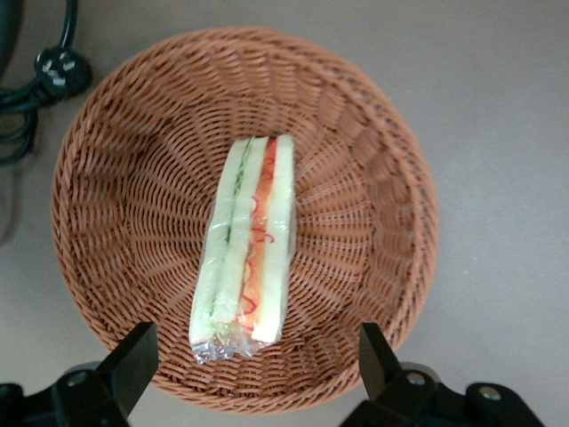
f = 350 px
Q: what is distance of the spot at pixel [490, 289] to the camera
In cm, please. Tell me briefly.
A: The spot at pixel [490, 289] sits about 29.5 cm away.
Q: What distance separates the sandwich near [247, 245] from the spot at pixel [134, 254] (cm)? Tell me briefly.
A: Approximately 16.0 cm.
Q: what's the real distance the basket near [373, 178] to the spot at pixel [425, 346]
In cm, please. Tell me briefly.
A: I get 16.5 cm.
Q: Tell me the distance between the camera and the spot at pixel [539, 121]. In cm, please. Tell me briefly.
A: About 26.5 cm from the camera.
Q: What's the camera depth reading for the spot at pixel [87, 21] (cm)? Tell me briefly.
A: Somewhere near 29.4 cm.
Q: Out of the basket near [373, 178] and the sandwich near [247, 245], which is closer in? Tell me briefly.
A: The sandwich, by the look of it.
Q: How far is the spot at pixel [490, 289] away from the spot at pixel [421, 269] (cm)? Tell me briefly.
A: About 10.0 cm, straight-line.
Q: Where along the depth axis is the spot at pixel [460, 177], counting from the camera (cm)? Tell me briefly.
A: Roughly 28.0 cm.
